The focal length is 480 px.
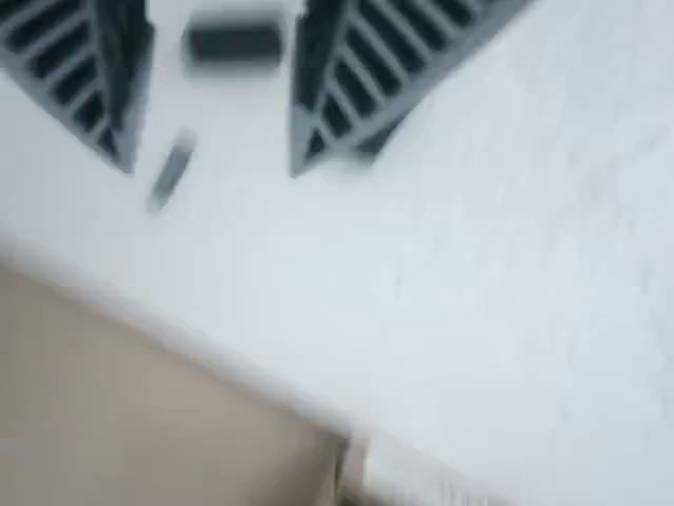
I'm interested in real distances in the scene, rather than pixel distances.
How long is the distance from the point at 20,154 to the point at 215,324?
0.208 metres

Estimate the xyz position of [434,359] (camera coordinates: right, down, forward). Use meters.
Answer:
(0.074, 0.082, 0.343)

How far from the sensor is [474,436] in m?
0.329

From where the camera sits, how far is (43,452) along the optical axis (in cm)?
31.5

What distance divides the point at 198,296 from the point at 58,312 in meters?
0.098

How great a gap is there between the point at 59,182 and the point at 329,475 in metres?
0.294

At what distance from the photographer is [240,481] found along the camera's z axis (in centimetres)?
31.6

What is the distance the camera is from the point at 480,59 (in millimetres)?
415

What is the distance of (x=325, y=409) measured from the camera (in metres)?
0.331

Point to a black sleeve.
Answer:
(234,43)

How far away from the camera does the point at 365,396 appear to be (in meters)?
0.334

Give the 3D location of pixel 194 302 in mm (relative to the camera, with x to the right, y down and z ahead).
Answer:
(-99, 41, 347)

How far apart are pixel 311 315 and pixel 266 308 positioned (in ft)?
0.107

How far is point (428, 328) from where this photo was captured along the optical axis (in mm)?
349

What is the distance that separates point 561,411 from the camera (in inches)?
13.20
